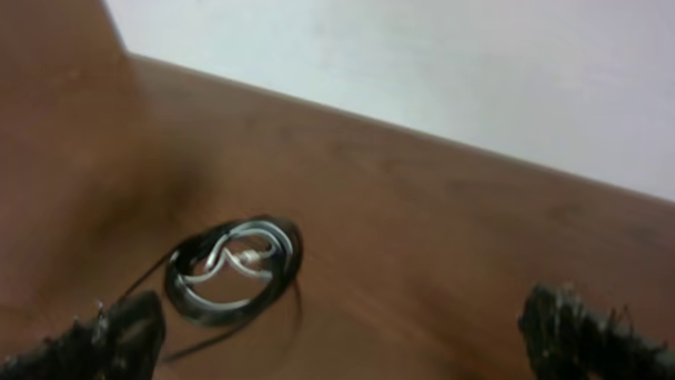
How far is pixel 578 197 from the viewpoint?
49.1 centimetres

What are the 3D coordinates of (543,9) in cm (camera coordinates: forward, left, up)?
(42.7, -24.5, 21.4)

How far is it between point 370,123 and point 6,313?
0.566 m

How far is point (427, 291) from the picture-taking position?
40.2 cm

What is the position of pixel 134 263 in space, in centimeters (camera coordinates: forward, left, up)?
(45.1, 25.6, -9.3)

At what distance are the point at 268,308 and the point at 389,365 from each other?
14.2cm

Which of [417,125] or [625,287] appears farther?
[417,125]

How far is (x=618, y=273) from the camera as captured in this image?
1.324ft

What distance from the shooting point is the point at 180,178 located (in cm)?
56.8

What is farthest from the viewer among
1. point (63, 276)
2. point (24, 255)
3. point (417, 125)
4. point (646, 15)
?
point (417, 125)

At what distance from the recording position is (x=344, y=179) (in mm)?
544

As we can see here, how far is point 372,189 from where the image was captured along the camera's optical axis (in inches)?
20.66

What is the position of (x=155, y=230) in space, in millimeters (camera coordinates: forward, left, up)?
(490, 248, -56)

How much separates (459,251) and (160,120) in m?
0.596

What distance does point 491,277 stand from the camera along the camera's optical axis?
0.410 meters

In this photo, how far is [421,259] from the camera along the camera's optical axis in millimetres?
433

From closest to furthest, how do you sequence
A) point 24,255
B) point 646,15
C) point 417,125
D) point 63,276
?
point 646,15
point 63,276
point 24,255
point 417,125

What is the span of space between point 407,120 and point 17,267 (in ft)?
1.969

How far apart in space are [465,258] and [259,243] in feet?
0.840

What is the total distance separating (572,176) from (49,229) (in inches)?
29.71

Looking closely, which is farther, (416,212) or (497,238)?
(416,212)

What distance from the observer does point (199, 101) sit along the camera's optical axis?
74.5 centimetres

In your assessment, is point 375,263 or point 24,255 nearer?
point 375,263
